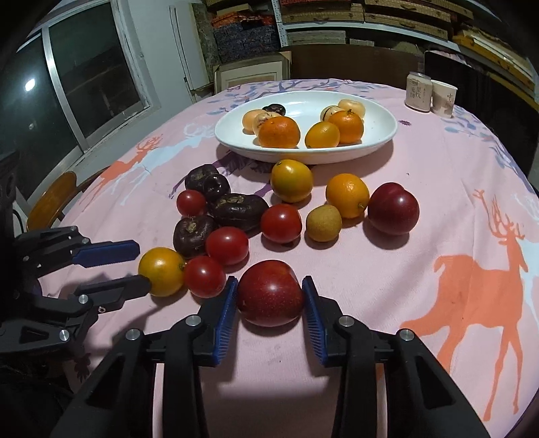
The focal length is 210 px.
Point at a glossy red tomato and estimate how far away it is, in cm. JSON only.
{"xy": [281, 225], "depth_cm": 14.5}
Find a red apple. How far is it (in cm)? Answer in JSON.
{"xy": [270, 294], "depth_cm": 10.3}
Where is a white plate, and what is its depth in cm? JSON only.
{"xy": [304, 107], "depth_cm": 33.1}
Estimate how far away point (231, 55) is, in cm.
123.1
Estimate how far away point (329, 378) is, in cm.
9.0
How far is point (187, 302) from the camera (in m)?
0.139
